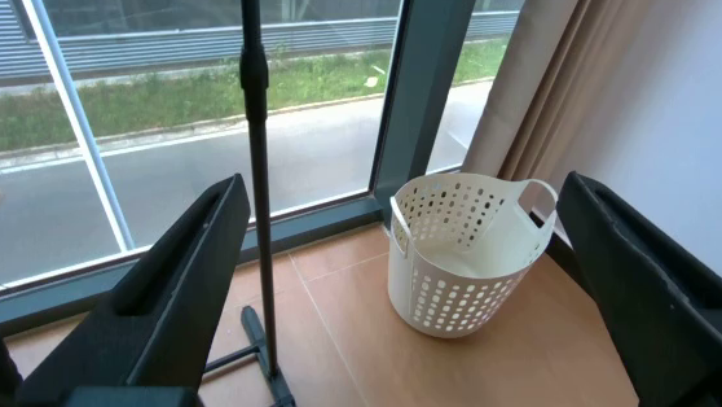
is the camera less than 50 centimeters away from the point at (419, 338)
No
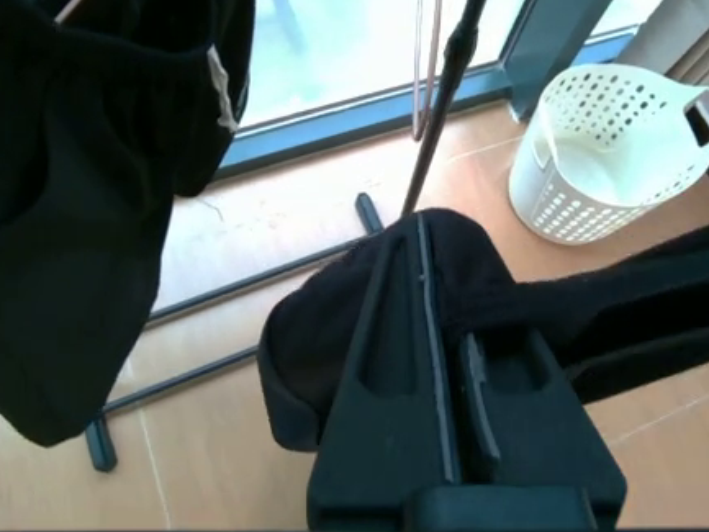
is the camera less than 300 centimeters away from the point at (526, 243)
Yes
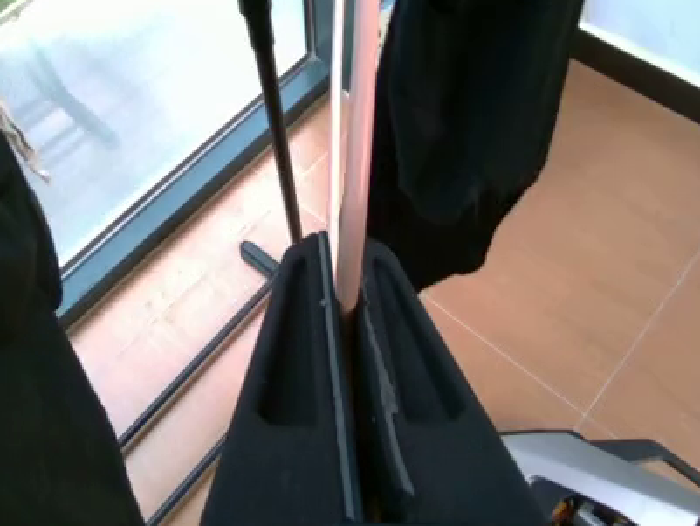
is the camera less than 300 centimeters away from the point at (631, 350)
Yes
